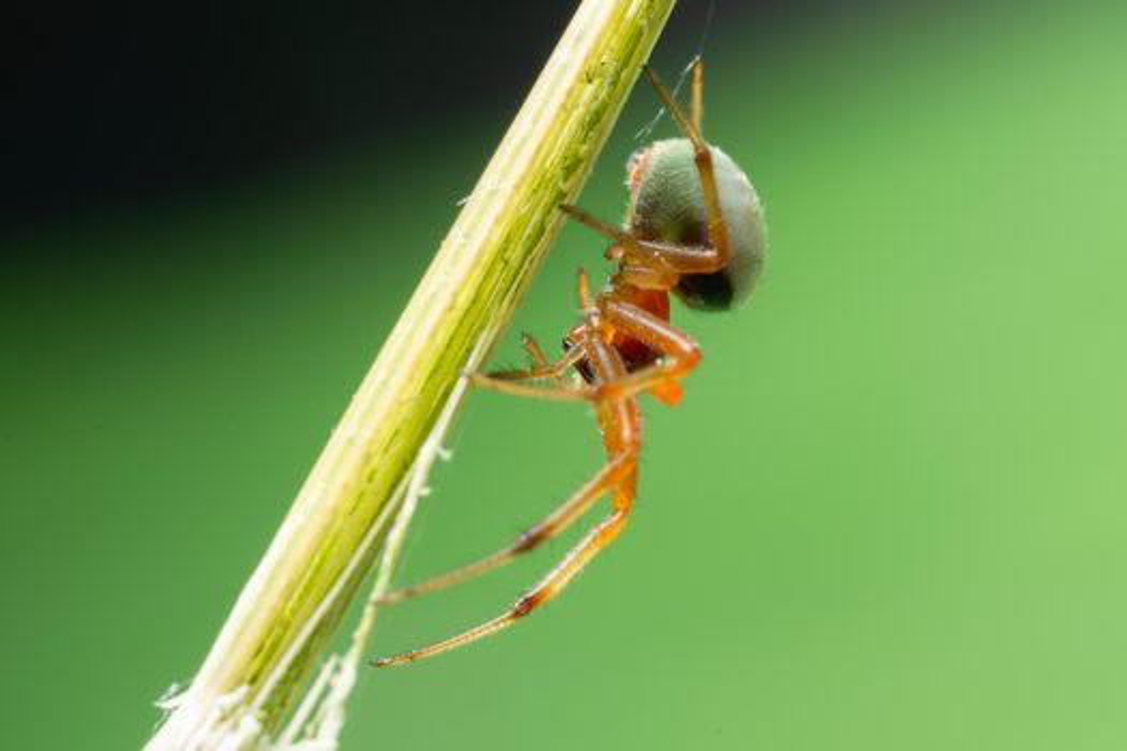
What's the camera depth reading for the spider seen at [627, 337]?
39mm
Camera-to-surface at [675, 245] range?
38mm
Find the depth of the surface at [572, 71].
27mm
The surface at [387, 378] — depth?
25mm
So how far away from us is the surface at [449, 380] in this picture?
25mm
